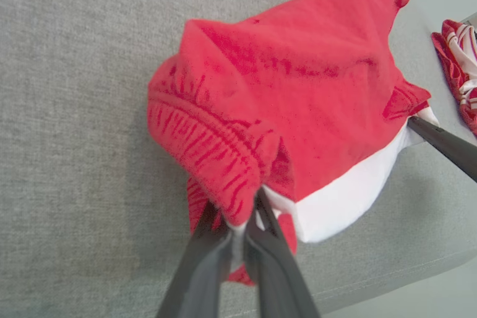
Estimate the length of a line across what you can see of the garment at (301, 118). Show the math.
Actual span ≈ 13.3 cm
Endpoints: (258, 15), (347, 225)
Apparent span = √((347 − 258)² + (225 − 15)²) = 228 px
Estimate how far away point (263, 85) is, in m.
0.150
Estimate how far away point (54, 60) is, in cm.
12.0
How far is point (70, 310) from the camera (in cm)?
11.4
